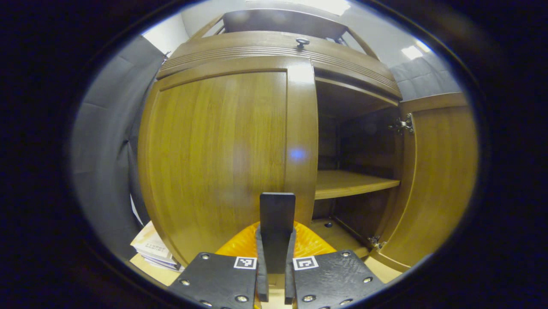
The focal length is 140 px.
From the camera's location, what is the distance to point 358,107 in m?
0.315

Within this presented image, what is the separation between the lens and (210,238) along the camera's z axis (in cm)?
16.4

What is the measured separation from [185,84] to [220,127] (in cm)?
11.5

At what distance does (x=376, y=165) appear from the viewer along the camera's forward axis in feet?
1.095

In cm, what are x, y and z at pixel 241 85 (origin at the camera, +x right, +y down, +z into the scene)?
(-4.4, -11.0, 16.0)

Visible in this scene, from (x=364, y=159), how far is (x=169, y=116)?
0.535m

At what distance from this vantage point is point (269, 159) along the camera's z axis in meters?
0.162

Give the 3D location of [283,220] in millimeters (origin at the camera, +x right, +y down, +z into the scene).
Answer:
(11, 77, 131)

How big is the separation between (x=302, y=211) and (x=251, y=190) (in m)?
0.070

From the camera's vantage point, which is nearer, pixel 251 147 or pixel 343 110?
pixel 251 147

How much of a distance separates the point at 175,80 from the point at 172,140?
4.97 inches

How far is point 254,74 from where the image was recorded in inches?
6.30

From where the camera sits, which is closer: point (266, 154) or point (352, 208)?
point (266, 154)

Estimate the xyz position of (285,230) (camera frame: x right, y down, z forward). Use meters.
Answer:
(0.014, 0.091, 0.129)

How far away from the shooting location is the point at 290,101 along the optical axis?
15.9 cm

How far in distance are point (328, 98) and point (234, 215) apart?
0.347 metres

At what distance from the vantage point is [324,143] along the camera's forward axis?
55.0cm

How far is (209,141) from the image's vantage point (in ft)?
0.529

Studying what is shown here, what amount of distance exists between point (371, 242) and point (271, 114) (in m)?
0.512

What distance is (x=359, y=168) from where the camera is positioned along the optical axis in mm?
422
